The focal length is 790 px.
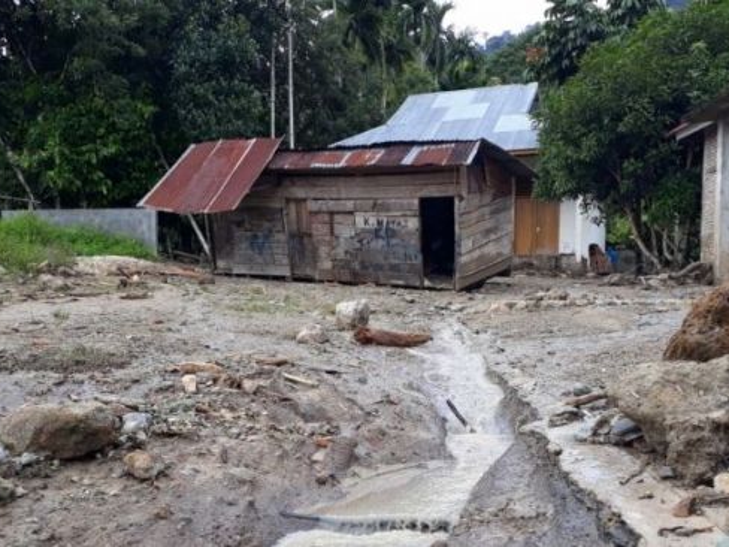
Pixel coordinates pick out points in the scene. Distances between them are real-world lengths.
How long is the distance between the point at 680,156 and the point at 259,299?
31.9ft

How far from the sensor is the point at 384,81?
33.0m

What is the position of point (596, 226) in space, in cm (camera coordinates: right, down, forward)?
(616, -125, 2147)

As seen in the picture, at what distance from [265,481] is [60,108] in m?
16.1

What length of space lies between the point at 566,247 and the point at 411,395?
15566mm

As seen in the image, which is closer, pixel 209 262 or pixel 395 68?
pixel 209 262

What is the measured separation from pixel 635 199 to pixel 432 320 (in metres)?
8.10

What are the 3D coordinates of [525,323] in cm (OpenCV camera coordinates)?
(206, 64, 1034)

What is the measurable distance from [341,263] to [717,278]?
665 cm

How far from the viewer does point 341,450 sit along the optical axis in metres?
5.45

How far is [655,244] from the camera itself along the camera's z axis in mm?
18092

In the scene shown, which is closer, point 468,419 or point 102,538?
point 102,538

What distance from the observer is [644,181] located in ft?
55.2

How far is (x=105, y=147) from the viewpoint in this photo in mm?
18514

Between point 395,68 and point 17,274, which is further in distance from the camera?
point 395,68

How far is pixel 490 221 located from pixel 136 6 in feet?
32.7

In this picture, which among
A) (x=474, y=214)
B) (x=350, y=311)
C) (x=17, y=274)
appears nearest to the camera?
(x=350, y=311)

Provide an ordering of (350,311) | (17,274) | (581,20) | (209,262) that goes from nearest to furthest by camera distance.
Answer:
(350,311) → (17,274) → (209,262) → (581,20)

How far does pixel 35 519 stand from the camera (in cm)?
385

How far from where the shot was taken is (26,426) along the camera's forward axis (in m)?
4.47

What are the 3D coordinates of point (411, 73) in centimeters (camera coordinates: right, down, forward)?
(210, -894, 3574)

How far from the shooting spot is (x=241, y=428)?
5.26m

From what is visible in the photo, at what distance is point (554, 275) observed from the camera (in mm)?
20664
